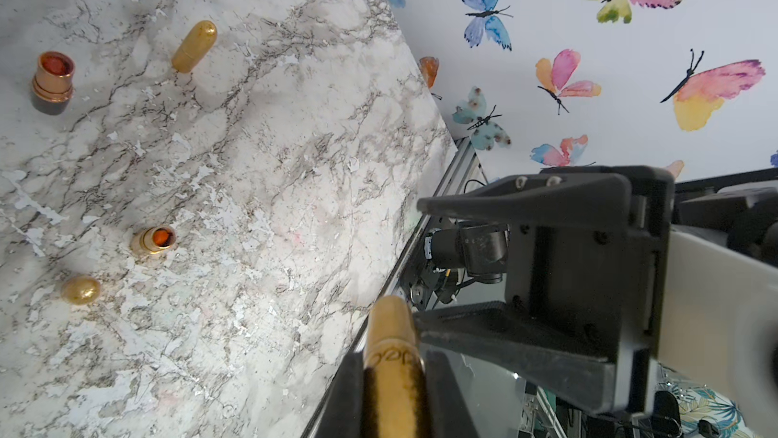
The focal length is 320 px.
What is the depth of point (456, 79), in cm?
71.1
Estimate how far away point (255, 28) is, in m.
0.384
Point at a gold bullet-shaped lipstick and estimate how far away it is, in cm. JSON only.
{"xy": [397, 419], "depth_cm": 6.8}
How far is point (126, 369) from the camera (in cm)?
24.6
